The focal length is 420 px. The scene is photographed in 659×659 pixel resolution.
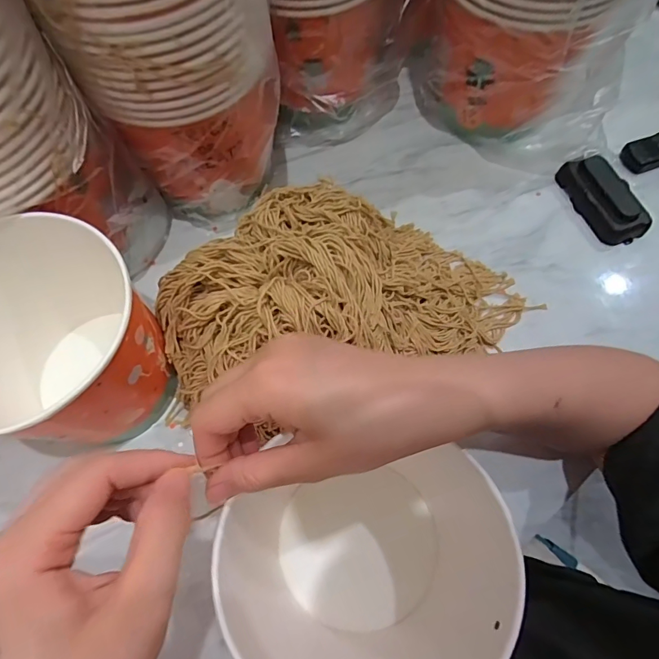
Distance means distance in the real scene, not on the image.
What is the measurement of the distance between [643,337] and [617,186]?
0.533 feet

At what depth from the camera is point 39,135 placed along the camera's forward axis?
1.010 ft

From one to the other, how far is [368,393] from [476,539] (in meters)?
0.21

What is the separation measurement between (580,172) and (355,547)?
442 mm

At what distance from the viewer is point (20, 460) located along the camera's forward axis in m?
0.38

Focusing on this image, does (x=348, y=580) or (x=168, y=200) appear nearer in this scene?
(x=348, y=580)

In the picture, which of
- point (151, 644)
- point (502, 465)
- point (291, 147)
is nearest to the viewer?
point (151, 644)

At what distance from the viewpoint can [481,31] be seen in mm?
412

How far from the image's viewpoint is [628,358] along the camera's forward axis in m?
0.30

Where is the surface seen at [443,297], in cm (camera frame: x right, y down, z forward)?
(11.0, -2.8, 41.0)

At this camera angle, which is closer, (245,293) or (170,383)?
(245,293)

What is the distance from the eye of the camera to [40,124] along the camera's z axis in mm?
307

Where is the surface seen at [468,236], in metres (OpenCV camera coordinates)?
(0.150, -0.098, 0.468)

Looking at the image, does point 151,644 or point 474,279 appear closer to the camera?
point 151,644

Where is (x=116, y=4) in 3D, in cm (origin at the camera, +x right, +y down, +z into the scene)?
(-13.1, -19.7, 28.1)

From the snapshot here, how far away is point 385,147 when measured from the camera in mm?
522

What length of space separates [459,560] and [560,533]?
2.282ft

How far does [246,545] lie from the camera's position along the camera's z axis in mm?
266

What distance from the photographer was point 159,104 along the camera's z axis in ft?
1.11

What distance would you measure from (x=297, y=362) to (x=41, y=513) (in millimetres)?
116

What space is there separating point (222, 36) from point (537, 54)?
267 mm

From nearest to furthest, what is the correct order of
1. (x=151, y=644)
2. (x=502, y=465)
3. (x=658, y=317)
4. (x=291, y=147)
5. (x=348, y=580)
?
(x=151, y=644) → (x=348, y=580) → (x=502, y=465) → (x=658, y=317) → (x=291, y=147)

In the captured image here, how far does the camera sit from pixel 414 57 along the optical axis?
0.56 m
